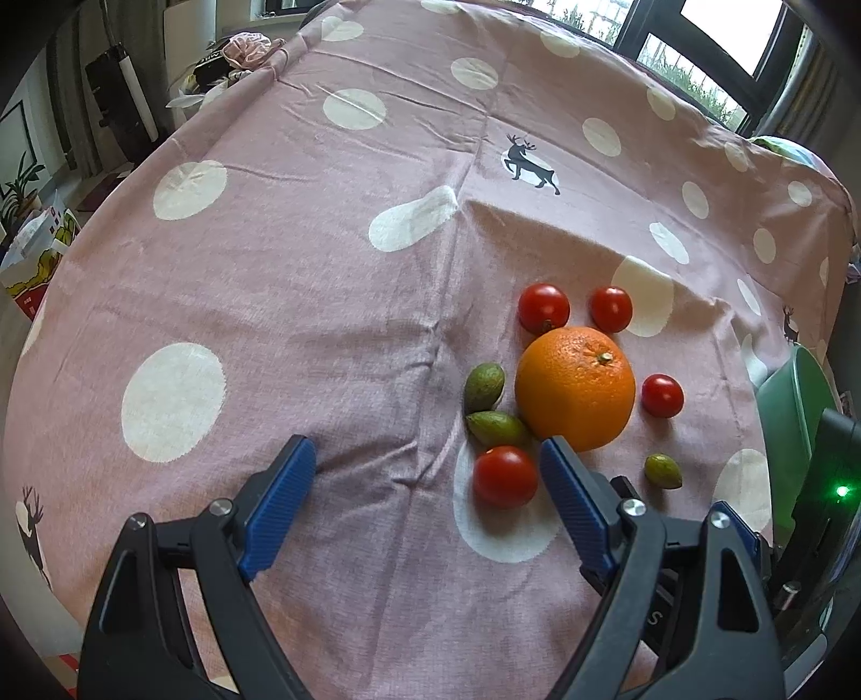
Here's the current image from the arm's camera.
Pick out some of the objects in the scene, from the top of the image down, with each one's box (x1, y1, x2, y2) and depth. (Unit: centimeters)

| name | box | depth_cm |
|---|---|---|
| red cherry tomato | [518, 283, 570, 335] | 17.8 |
| red cherry tomato | [589, 286, 633, 333] | 19.5 |
| orange fruit | [515, 327, 636, 452] | 12.8 |
| small green fruit | [463, 362, 505, 415] | 15.3 |
| red cherry tomato | [641, 374, 684, 418] | 16.8 |
| small green fruit | [466, 411, 529, 449] | 14.3 |
| red cherry tomato | [472, 446, 539, 509] | 12.5 |
| small green fruit | [644, 453, 682, 490] | 14.6 |

